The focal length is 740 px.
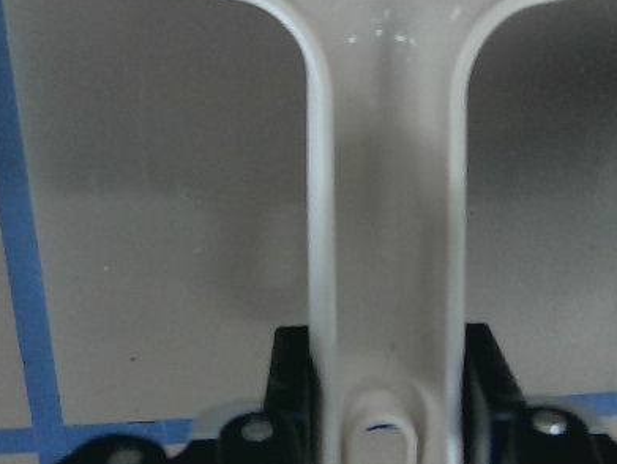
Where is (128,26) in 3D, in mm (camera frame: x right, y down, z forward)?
(-49, -56, 200)

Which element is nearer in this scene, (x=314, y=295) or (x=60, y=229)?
(x=314, y=295)

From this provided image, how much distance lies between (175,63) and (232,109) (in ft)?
0.066

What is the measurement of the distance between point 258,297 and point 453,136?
10.5 centimetres

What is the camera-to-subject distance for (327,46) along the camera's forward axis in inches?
5.79

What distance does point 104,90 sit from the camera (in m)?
0.206

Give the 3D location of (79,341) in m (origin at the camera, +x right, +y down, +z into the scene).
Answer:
(-0.071, 0.034, 0.235)

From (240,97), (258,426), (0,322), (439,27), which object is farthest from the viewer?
(0,322)

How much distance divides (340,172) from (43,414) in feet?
0.487

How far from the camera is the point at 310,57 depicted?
145 mm

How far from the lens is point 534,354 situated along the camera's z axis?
0.806 ft

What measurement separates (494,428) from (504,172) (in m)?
0.114

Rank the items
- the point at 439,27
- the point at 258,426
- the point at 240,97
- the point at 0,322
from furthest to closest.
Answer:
the point at 0,322, the point at 240,97, the point at 439,27, the point at 258,426

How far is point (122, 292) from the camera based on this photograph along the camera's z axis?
0.230 m

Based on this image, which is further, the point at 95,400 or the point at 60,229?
the point at 95,400

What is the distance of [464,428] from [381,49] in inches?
3.07

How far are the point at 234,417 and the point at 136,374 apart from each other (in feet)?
0.441

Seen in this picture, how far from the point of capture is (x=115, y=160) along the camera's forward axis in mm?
214

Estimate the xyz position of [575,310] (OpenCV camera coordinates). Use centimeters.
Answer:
(8.7, 2.5, 24.0)

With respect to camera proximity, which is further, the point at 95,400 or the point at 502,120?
the point at 95,400

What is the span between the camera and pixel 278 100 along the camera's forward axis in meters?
0.210

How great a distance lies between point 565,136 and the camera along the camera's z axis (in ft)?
0.716

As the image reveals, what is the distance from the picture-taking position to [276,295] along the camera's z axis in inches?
9.17
